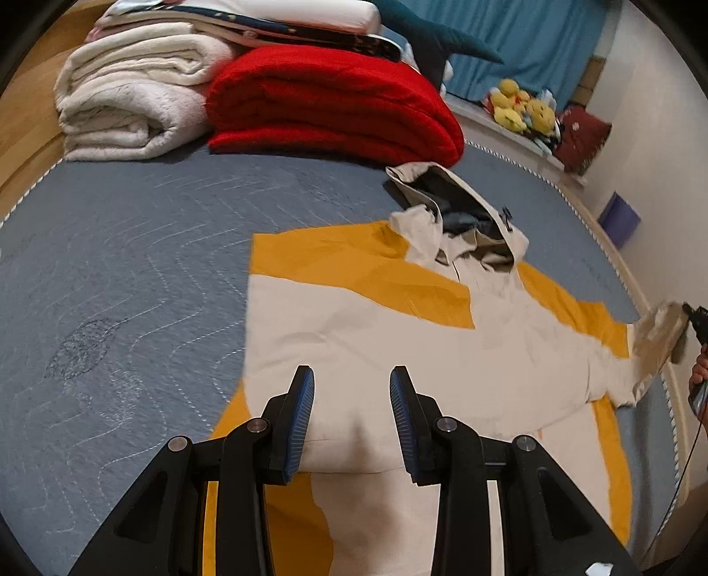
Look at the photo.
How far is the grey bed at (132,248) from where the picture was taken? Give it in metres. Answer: about 0.289m
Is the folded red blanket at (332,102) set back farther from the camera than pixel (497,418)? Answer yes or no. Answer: yes
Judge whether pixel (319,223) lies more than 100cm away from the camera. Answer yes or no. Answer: no
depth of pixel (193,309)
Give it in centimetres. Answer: about 26.6cm
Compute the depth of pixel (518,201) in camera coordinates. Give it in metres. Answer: about 0.672m
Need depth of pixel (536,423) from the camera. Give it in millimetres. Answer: about 249mm
